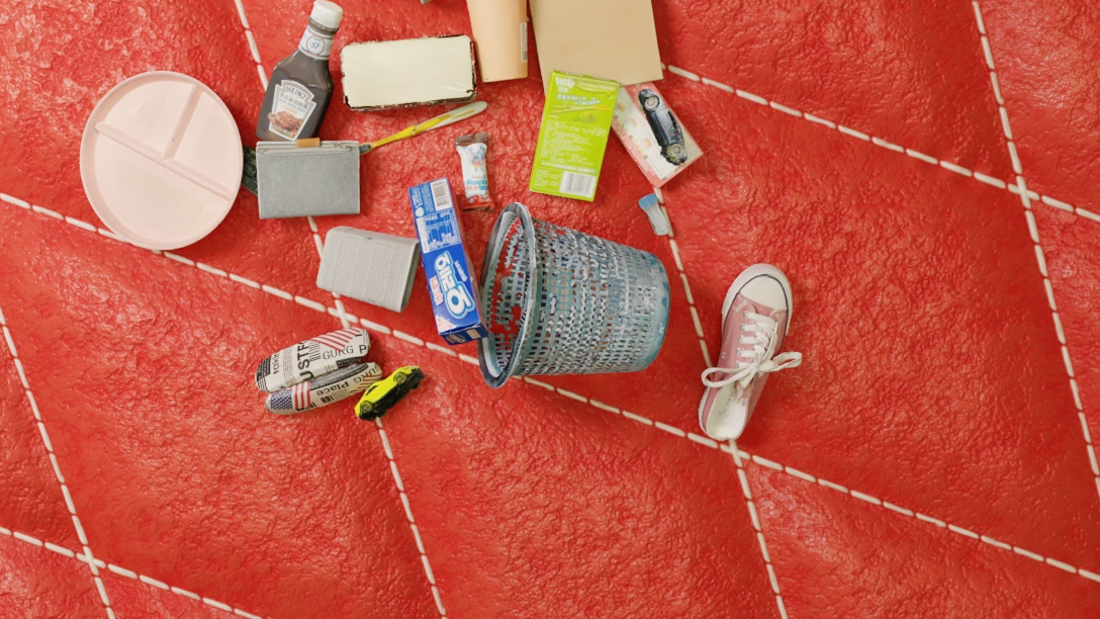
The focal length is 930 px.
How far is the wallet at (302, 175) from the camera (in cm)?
118.7
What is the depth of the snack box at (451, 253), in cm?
115.7
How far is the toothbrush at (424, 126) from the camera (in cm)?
120.6
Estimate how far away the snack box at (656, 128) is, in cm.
119.3
